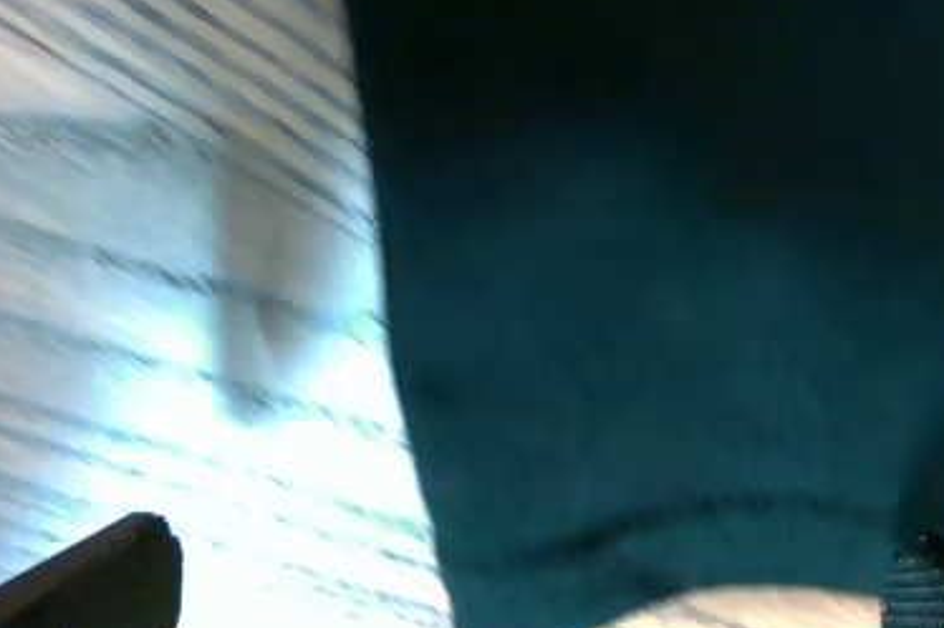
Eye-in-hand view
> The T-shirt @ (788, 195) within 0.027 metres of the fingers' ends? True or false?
false
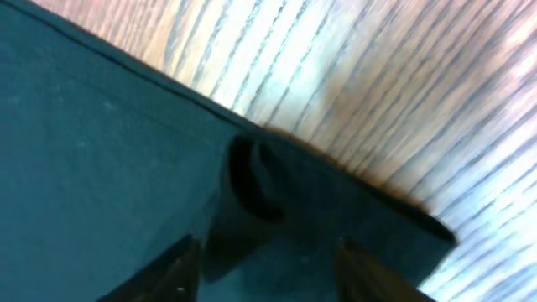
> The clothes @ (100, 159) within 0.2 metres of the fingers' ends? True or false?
true
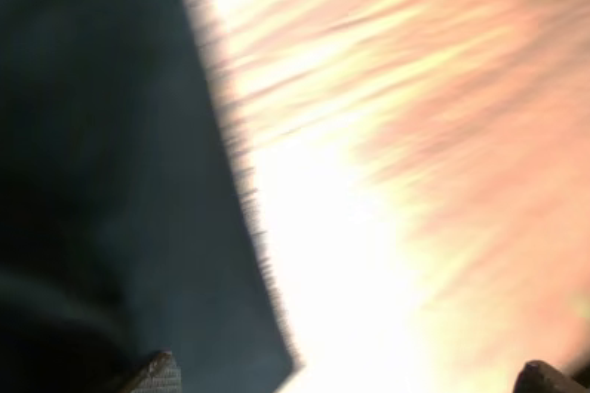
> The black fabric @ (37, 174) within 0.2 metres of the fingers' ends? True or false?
true
